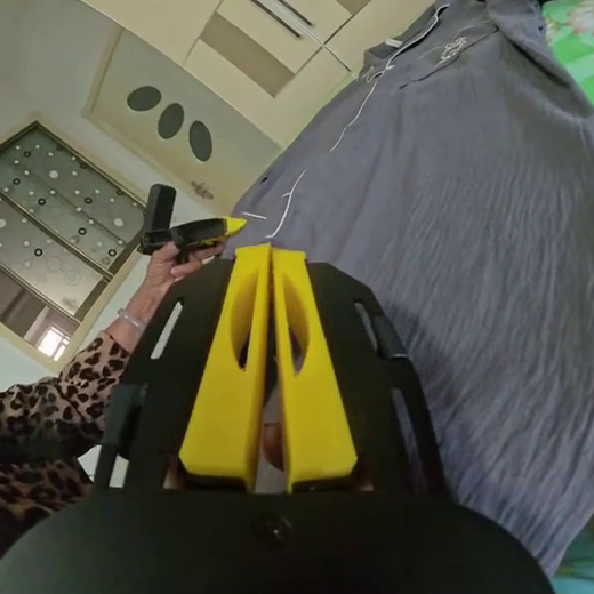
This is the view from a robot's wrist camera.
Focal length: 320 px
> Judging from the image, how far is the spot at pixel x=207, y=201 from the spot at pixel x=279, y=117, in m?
~1.506 m.
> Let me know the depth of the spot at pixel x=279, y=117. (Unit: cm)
~126.0 cm.
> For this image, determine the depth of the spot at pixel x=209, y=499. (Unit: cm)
~4.8 cm.
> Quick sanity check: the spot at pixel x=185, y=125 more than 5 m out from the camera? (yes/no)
No.
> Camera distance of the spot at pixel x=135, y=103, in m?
~2.006 m.
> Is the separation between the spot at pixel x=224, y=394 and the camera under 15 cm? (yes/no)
Yes.
